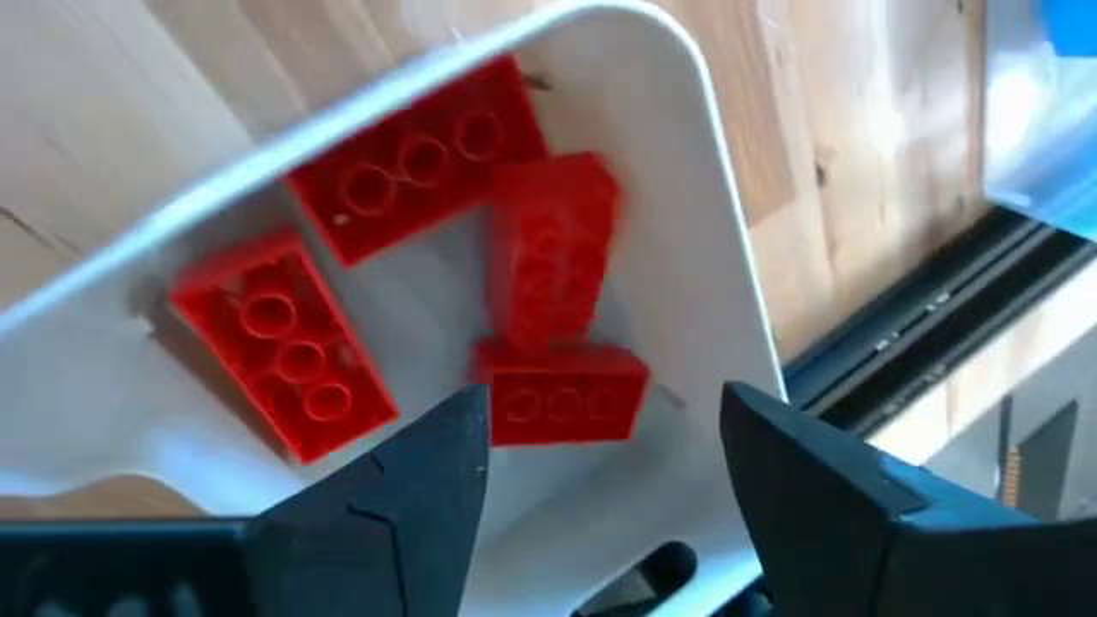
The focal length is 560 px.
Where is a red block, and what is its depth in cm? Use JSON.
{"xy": [257, 302], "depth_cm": 14.7}
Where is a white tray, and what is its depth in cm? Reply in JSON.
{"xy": [576, 523], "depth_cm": 24.1}
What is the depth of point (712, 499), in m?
0.242
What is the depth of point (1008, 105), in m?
0.274
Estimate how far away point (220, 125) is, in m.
0.145
